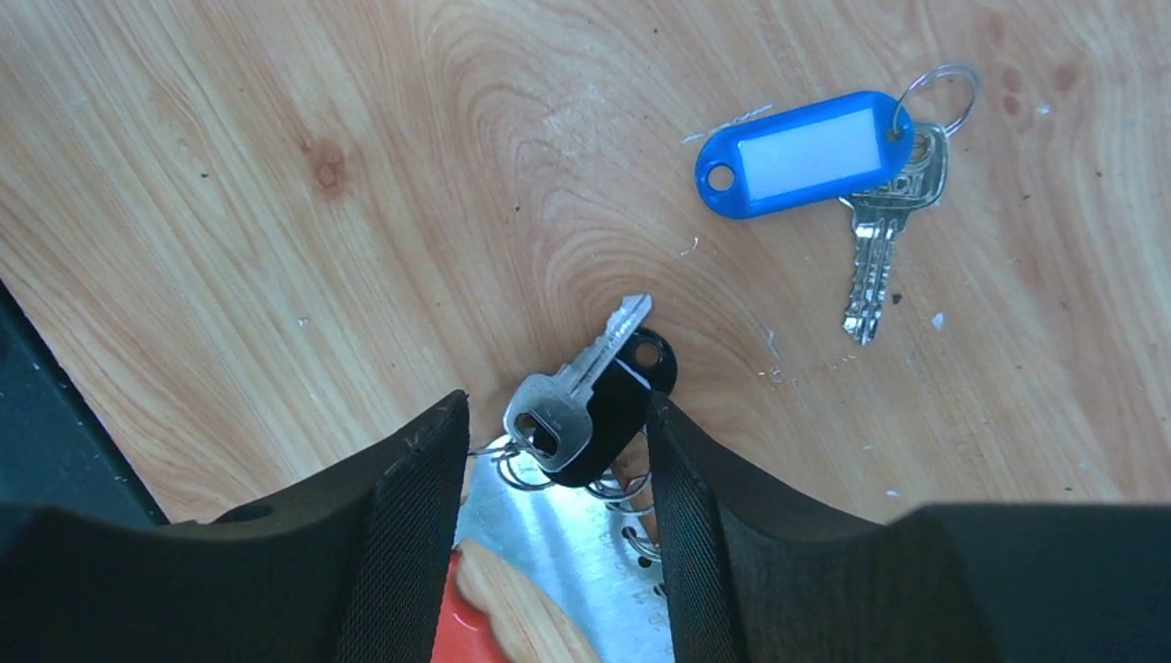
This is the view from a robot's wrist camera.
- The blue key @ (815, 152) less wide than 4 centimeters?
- yes
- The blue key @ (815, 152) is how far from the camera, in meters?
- 0.136 meters
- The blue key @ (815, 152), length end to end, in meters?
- 0.049 meters
